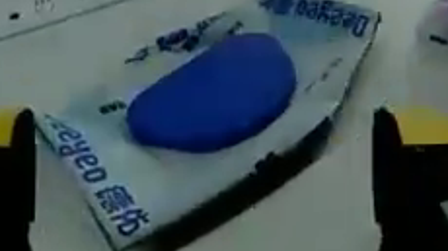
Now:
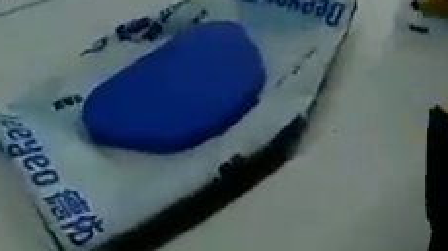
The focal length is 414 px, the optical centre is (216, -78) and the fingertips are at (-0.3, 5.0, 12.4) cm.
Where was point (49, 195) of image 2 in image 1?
[99, 190]
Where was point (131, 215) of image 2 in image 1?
[174, 208]
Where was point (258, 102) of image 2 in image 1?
[289, 105]
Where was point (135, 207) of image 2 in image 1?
[178, 201]
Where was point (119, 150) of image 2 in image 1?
[162, 150]
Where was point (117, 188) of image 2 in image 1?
[160, 184]
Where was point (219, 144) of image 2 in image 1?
[254, 144]
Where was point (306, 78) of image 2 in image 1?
[333, 85]
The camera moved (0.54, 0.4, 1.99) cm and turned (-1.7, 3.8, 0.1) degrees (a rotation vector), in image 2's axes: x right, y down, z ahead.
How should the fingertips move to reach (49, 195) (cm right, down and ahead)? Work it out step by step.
Match in image 1: (99, 190)
Lens distortion: too large to triangulate
Estimated depth: about 13.3 cm
Right of the camera: about -6.9 cm
Down from the camera: about 11.3 cm
From the fingertips = (right, down, depth) - fingertips = (-6.9, 11.3, 13.3) - (-0.3, 5.0, 12.4) = (-6.6, 6.3, 0.9) cm
Between the fingers? no
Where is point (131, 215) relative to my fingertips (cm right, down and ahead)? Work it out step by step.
Match in image 1: (174, 208)
Lens distortion: too large to triangulate
Estimated depth: about 13.5 cm
Right of the camera: about -3.4 cm
Down from the camera: about 11.9 cm
From the fingertips = (right, down, depth) - fingertips = (-3.4, 11.9, 13.5) - (-0.3, 5.0, 12.4) = (-3.1, 6.9, 1.1) cm
Between the fingers? no
